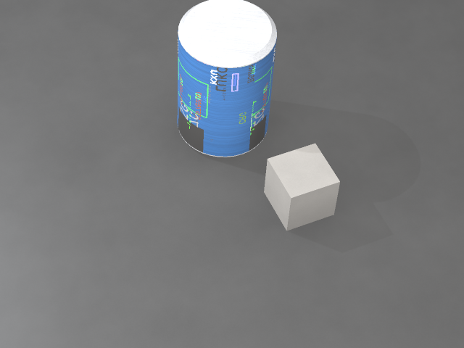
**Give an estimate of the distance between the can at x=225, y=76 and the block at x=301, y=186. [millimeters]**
99 millimetres

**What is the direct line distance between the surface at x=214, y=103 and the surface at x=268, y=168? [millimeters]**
64 millimetres

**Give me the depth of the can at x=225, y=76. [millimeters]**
827 millimetres

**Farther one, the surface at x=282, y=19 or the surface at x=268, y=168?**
the surface at x=282, y=19

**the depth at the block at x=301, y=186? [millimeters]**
836 millimetres

